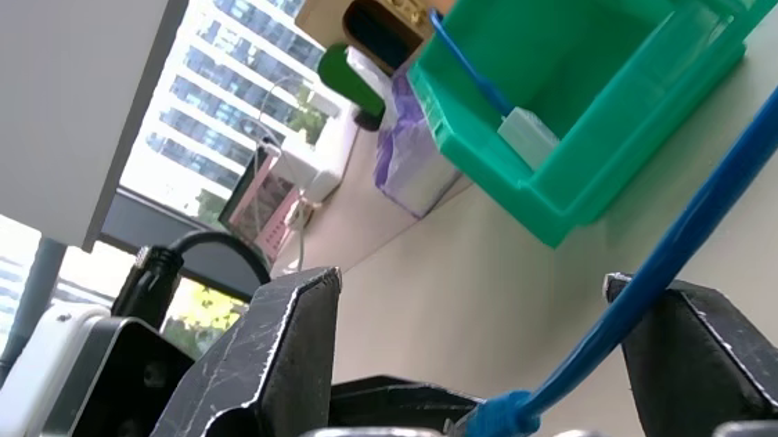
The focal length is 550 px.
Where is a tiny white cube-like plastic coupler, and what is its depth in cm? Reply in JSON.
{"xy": [523, 132], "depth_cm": 27.8}
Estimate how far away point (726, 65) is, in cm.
22.5
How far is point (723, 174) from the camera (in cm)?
7.2
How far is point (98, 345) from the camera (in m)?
0.148
